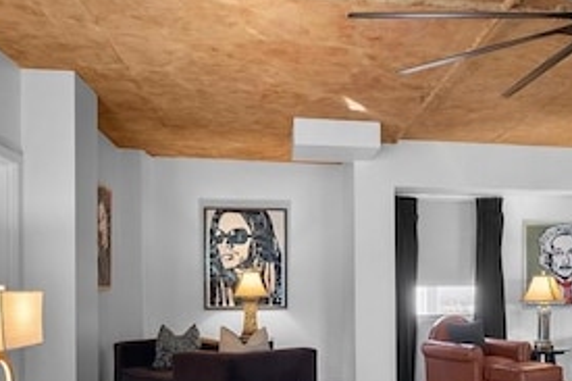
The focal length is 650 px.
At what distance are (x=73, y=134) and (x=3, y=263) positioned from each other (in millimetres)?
972

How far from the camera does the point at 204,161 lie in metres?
7.58

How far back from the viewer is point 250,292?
22.5 ft

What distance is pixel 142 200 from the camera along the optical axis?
7.40 metres

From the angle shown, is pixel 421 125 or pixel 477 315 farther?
pixel 477 315

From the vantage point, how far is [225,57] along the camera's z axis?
446 cm

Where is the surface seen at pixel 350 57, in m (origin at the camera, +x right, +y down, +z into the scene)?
(0.43, -0.83, 4.28)

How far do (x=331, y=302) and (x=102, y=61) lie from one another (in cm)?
379

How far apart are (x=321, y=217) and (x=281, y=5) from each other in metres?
4.13

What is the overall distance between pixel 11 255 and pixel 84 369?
974 millimetres

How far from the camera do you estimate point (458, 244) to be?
23.5 ft

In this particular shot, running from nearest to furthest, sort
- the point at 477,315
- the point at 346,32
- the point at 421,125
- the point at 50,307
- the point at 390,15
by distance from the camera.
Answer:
1. the point at 390,15
2. the point at 346,32
3. the point at 50,307
4. the point at 421,125
5. the point at 477,315

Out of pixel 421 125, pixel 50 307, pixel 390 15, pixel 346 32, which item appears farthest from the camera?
pixel 421 125

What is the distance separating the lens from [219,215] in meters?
7.48

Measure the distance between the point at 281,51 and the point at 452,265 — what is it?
3821 mm

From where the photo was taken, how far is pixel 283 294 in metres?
7.33

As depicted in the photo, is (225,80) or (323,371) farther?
(323,371)

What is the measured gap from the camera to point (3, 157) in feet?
14.6

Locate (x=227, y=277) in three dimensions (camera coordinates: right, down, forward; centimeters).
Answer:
(-61, 98, 734)

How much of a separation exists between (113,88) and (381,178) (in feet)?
8.22

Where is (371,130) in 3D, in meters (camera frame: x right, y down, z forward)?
(0.78, -0.52, 5.83)

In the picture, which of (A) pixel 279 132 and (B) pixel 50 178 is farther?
(A) pixel 279 132

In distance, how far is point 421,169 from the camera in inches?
253
